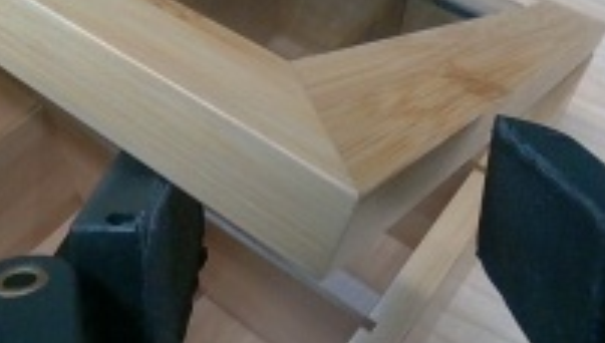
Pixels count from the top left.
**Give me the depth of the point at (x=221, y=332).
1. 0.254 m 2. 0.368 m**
1

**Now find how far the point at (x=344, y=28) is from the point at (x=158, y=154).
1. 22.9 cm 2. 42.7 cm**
1

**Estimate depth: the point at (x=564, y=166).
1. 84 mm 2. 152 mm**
1

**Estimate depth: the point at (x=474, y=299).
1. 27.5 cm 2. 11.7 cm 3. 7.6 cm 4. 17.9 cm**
1

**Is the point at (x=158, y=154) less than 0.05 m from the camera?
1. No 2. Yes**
1

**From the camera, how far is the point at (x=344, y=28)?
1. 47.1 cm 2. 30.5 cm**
2

